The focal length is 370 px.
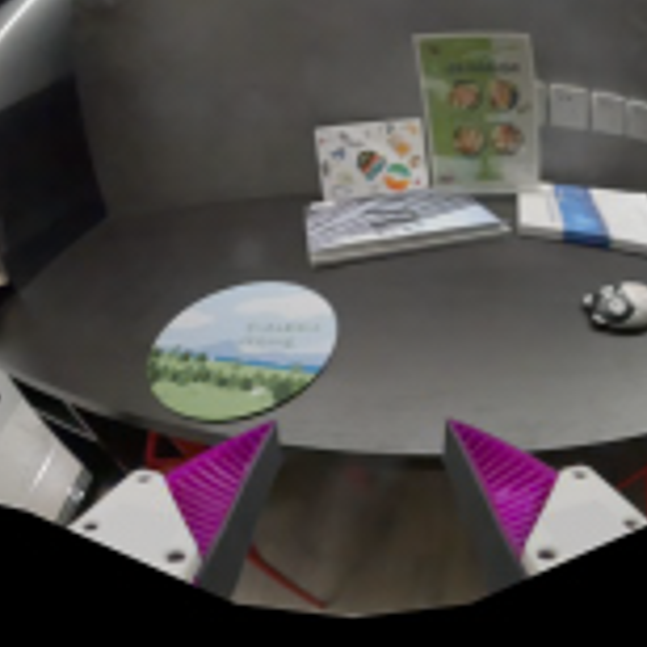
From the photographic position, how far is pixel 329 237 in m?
0.552

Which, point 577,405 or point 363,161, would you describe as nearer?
point 577,405

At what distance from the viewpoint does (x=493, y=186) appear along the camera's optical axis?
0.602m

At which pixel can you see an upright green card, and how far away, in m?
(472,102), 0.520 m

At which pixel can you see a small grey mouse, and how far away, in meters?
(623,304), 0.294 meters

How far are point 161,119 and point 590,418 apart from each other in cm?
97.6

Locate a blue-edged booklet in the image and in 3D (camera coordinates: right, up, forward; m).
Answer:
(602,220), at (0.456, 0.158, 0.455)

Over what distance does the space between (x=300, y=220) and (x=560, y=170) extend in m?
0.560

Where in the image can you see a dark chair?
(39, 170)

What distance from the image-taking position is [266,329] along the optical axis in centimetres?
40.5

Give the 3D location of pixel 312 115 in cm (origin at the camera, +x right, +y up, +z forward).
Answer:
(-2.8, 42.3, 66.9)

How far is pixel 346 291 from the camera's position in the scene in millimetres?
451

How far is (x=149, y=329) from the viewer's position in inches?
17.68

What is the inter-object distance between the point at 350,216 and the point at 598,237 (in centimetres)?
41.5

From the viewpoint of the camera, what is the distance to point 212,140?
745 mm

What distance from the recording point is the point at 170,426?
323 mm

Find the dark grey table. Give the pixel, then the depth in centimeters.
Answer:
[430,355], 34.0 centimeters

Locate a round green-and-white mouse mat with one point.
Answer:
(245,346)

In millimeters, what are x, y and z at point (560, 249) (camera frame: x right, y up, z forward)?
(346, 101, 449)

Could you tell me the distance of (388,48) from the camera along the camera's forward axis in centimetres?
54.8

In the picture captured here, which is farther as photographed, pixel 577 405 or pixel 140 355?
pixel 140 355

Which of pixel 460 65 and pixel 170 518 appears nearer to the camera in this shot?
pixel 170 518

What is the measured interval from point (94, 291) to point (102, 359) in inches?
9.17
